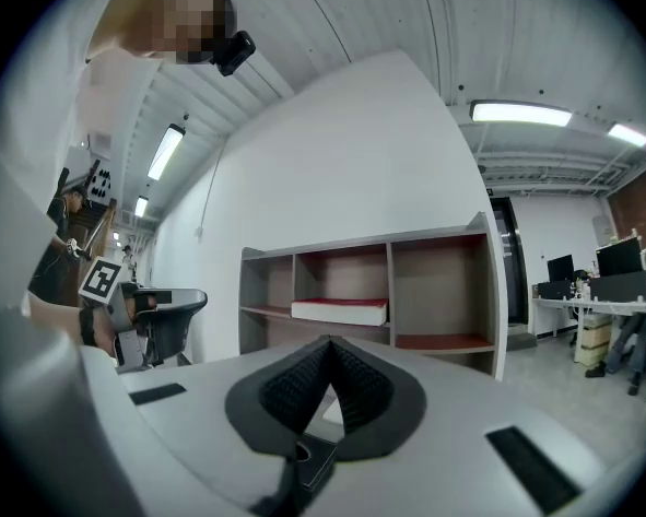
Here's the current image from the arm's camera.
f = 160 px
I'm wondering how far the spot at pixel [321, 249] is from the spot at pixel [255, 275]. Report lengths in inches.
16.2
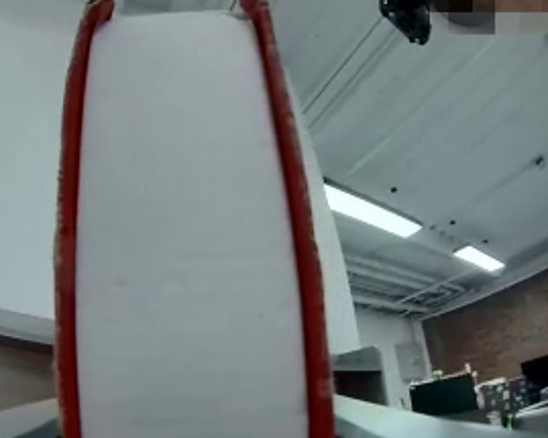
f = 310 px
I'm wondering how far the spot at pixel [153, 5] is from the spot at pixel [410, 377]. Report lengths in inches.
212.6
